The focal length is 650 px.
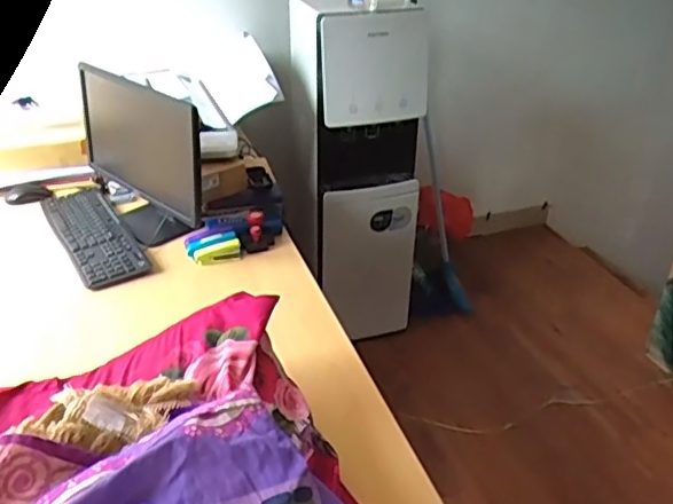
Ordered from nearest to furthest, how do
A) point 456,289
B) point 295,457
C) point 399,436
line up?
point 295,457 < point 399,436 < point 456,289

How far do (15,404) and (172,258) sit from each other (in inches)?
23.98

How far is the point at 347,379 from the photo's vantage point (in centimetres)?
112.1

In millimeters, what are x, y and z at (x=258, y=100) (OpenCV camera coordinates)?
(-231, -449, 1919)

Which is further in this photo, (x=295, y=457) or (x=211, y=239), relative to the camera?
(x=211, y=239)

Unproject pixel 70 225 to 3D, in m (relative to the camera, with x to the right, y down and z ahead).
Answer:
(-0.648, -0.066, 1.582)

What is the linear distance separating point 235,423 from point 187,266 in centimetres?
72.3

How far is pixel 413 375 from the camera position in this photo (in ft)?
7.523

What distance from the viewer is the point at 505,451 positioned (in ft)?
6.274

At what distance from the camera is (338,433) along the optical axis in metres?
1.063

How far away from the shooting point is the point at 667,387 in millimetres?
2149

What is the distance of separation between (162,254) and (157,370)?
59.1cm

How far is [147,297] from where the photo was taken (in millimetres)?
1345

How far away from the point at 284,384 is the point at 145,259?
650mm

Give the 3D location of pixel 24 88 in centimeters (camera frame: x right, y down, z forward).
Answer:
(-102.6, -53.8, 213.5)

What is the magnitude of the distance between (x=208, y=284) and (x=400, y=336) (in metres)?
1.183

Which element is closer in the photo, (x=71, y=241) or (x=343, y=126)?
(x=71, y=241)

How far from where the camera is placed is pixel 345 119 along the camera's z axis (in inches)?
81.03

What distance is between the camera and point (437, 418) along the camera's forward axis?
2.108 metres

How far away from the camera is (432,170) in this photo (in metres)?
2.640

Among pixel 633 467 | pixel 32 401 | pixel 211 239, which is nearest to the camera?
pixel 32 401

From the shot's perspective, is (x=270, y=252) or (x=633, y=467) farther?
(x=633, y=467)

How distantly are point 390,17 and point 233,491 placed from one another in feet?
5.601
